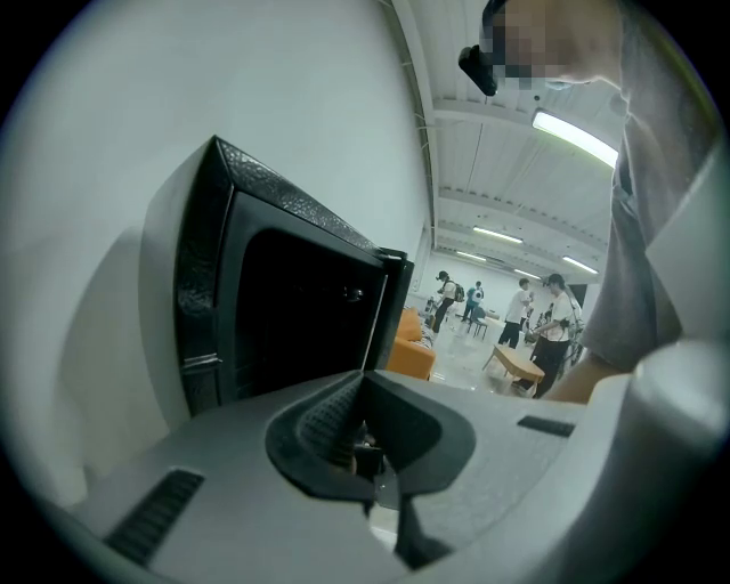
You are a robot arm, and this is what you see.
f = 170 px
depth from camera for point (407, 132)
Round it. Say it as you would aloud.
=> One hundred twenty-one centimetres
I want to know how far point (333, 145) is from the camera. Round it. Say it as you would aloud.
=> Fifty-nine centimetres
Estimate the real-world distance between point (462, 181) and point (333, 145). Round it. Say it as you would aloud.
=> Two hundred seventy-one centimetres
Is point (462, 181) out past 400 centimetres from the camera?
=> No
How far is point (407, 132) to point (261, 201)? Round it. Say it as you would aloud.
=> One hundred eighty-four centimetres
I'd like the distance from the camera to point (473, 218). Round it. Say it as you would aloud.
=> Three hundred thirty-two centimetres
